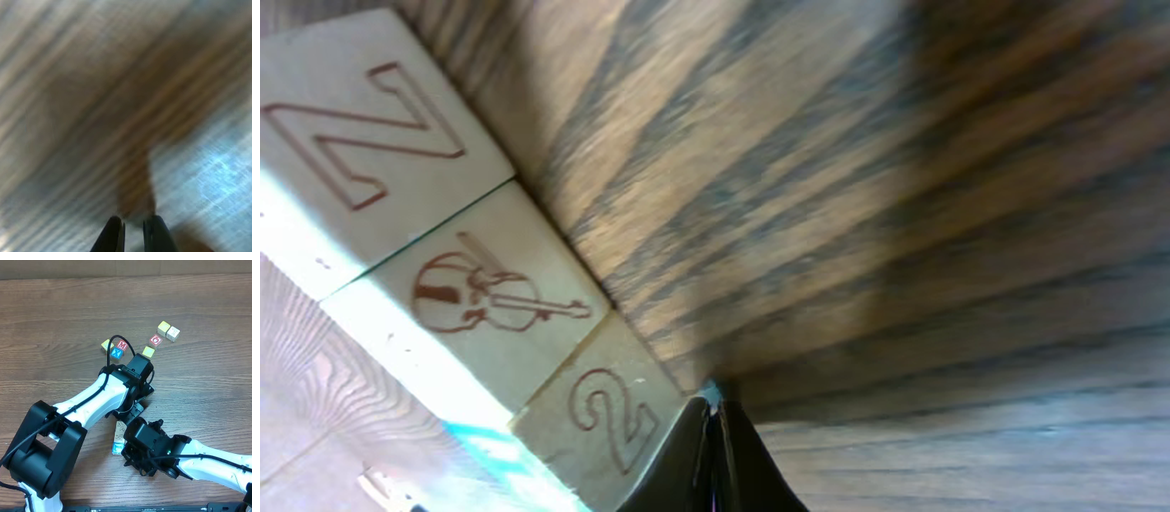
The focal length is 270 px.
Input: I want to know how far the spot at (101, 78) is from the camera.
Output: 3.1 inches
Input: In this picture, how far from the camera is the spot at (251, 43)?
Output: 2.8 inches
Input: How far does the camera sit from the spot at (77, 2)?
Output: 2.8 inches
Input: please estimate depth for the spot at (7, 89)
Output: 3.2 inches
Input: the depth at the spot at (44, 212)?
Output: 3.9 inches
